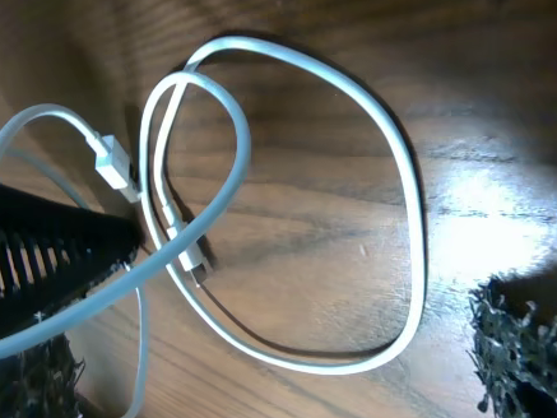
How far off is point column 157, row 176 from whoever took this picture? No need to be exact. around 15 cm
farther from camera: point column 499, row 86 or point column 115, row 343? point column 115, row 343
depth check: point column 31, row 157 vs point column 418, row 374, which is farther point column 31, row 157
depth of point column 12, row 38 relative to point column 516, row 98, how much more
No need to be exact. around 10 cm
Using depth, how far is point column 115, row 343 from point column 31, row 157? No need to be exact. around 12 cm
